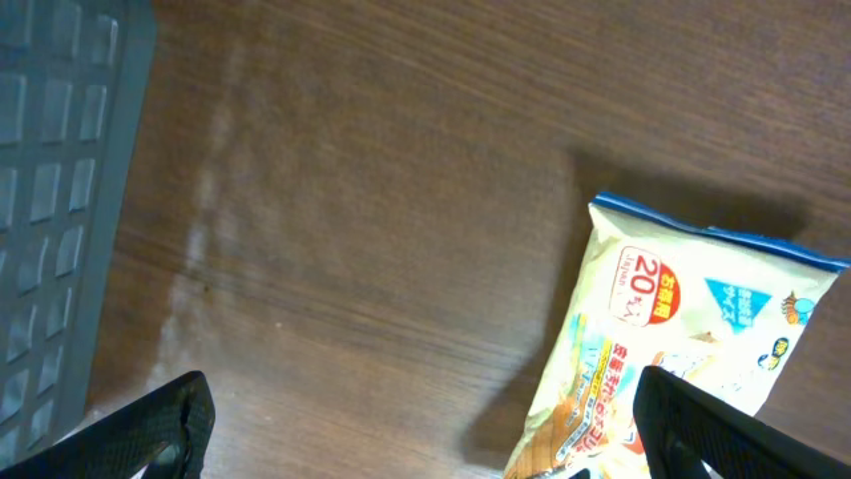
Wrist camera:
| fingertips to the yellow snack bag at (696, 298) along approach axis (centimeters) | 10.9 |
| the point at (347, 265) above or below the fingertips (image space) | above |
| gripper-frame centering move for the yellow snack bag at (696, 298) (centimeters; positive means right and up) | (13.5, -4.8) |
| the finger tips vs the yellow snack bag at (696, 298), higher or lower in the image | lower |
